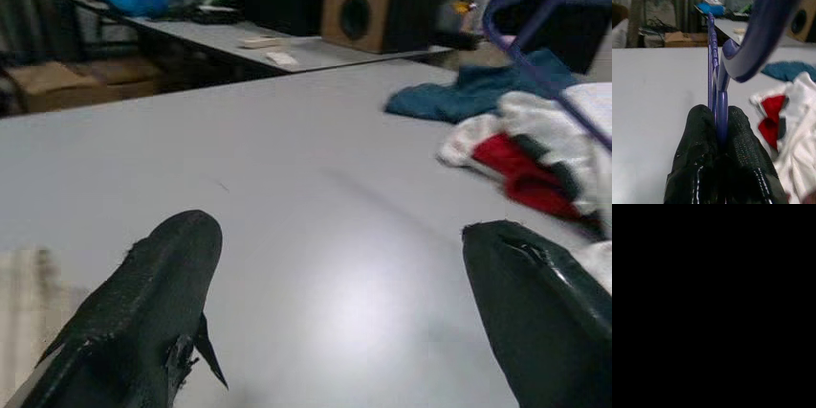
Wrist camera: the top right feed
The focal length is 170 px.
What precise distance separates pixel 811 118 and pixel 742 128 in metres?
0.221

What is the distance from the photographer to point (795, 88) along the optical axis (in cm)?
32.3

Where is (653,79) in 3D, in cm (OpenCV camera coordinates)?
(-15.6, -5.7, 43.4)

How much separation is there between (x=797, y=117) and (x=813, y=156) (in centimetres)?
6.5

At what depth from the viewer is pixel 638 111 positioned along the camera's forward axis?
0.323 meters

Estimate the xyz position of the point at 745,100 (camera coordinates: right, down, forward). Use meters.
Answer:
(0.069, -0.003, 0.397)

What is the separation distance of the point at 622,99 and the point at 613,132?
0.096 m

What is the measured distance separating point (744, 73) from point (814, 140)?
219mm

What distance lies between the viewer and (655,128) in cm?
29.1

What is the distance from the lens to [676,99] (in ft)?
1.223

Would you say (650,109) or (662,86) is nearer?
(650,109)

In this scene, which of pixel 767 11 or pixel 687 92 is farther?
pixel 687 92

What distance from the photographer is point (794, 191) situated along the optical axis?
0.200m

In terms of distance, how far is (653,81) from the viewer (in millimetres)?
424

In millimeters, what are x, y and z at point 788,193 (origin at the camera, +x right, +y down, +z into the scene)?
(82, 102, 199)

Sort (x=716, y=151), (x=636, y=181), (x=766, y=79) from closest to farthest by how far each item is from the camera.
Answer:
1. (x=716, y=151)
2. (x=636, y=181)
3. (x=766, y=79)

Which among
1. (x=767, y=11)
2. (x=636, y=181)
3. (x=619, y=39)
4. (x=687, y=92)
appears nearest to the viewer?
(x=767, y=11)

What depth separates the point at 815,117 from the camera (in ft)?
0.824

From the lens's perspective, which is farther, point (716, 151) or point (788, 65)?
point (788, 65)

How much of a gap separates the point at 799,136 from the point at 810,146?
0.057ft

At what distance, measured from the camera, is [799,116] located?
0.267m

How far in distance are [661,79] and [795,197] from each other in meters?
0.365

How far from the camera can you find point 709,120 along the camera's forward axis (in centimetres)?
7.4
